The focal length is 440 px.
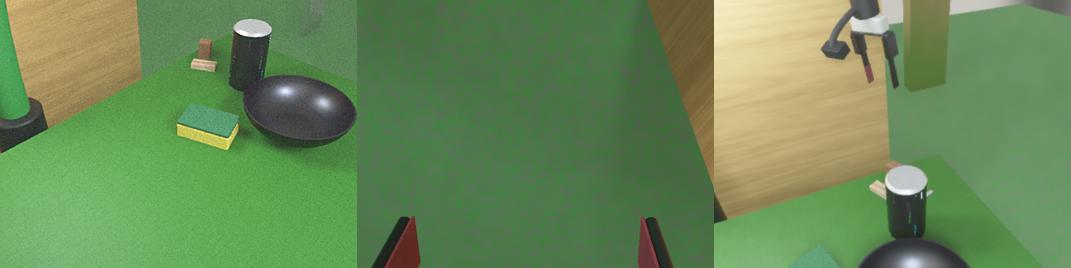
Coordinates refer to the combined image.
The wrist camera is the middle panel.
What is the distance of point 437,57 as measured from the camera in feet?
4.33

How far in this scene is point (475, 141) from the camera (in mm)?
1471

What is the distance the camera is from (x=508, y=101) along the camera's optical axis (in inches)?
54.04

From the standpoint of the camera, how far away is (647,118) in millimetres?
1347

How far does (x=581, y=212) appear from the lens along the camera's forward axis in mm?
1587

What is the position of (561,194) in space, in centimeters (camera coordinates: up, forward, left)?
(-20.8, 155.2, -9.1)

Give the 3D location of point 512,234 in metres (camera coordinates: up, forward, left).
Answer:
(-0.371, 1.684, 0.084)

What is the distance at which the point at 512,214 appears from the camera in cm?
163.1

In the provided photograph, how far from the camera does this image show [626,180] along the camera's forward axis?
4.878 ft

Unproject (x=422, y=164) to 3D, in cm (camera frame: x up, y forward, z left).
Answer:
(-10.4, 155.2, 38.9)

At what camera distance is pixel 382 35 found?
4.266 feet

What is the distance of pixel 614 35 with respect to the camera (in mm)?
1213
